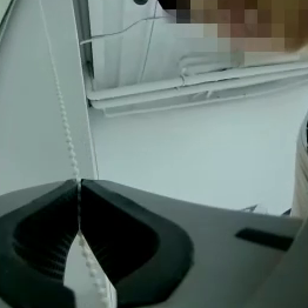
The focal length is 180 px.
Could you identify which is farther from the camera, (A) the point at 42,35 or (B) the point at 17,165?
(A) the point at 42,35

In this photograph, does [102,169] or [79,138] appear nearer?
[79,138]

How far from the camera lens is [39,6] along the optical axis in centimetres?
35.1

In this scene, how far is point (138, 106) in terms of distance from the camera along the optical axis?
6.796ft

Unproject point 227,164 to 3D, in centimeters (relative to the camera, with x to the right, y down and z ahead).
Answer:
(85.7, 13.9, 227.1)

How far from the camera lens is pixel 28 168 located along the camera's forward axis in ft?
0.753

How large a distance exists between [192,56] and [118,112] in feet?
3.648

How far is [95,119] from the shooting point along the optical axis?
76.82 inches

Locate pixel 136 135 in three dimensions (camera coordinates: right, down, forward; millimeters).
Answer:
(-183, -198, 2040)

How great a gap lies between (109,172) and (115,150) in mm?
236

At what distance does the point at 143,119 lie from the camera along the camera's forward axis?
6.962ft

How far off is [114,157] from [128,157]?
0.493 ft

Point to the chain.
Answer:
(59, 101)

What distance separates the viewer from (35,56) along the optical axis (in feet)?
0.954

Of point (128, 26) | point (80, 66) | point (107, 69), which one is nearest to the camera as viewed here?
point (80, 66)

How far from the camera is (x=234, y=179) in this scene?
7.345 ft

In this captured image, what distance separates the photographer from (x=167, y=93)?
187.7cm

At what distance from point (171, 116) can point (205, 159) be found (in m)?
0.622
